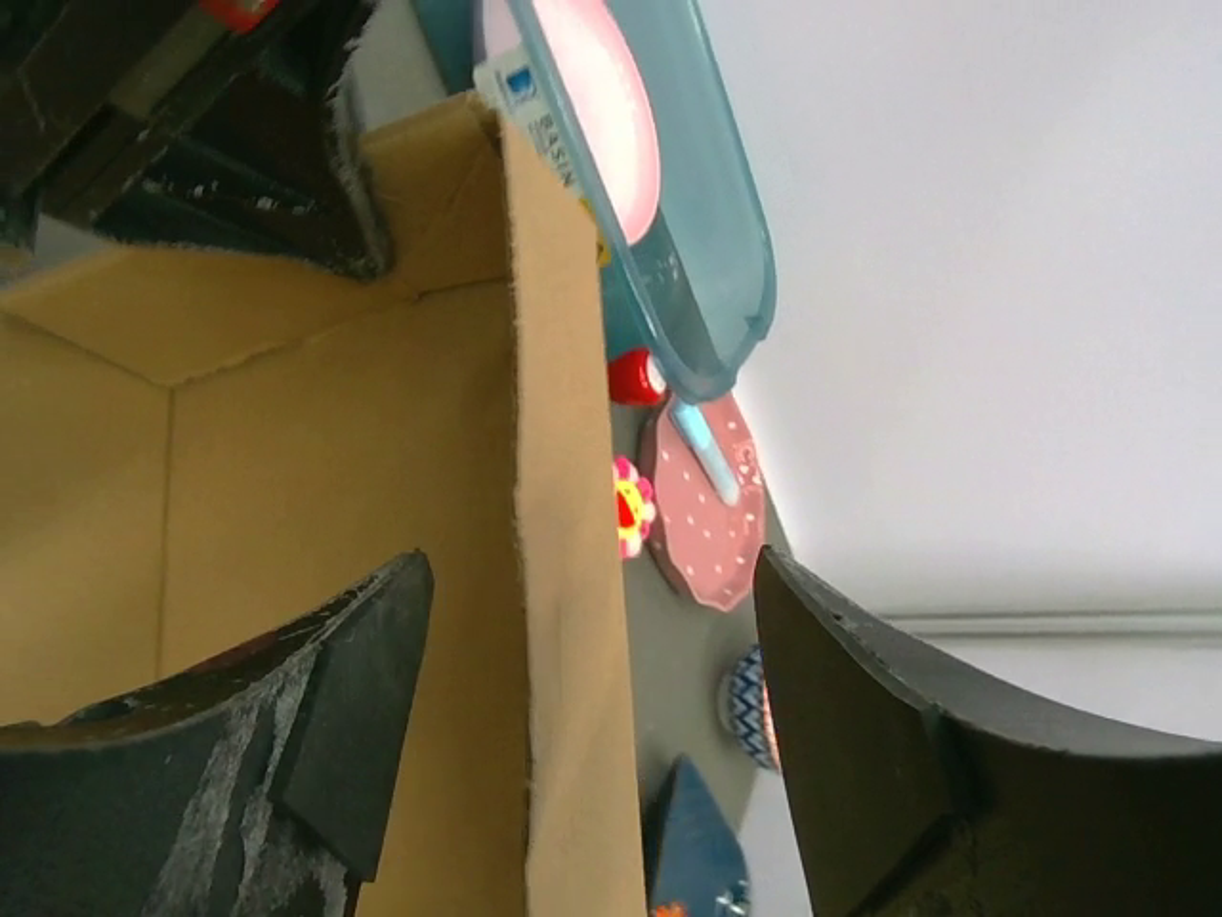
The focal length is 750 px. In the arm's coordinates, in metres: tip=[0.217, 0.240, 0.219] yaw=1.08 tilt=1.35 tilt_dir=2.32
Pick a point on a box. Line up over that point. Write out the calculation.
Box: pixel (235, 428)
Going straight down, the gripper lands at: (539, 572)
Offset right in the picture ≈ 0.010 m, ignoring height (the point only appears left of the landing spot because of the viewpoint)
Offset up in the picture ≈ 0.066 m
Picture right, in the arm's axes = (cos(yaw), sin(yaw)) = (cos(1.08), sin(1.08)) = (0.471, 0.882)
Picture up, in the arm's axes = (-sin(yaw), cos(yaw)) = (-0.882, 0.471)
Move = offset right × picture right + offset up × picture up = 0.010 × (0.471, 0.882) + 0.066 × (-0.882, 0.471) = (-0.054, 0.040) m
New position = tip + move = (0.217, 0.240) + (-0.054, 0.040) = (0.163, 0.280) m
Distance to move = √((-0.054)² + 0.040²) = 0.067 m
Lined up already (within 0.02 m)? 0.067 ≥ 0.02, so no
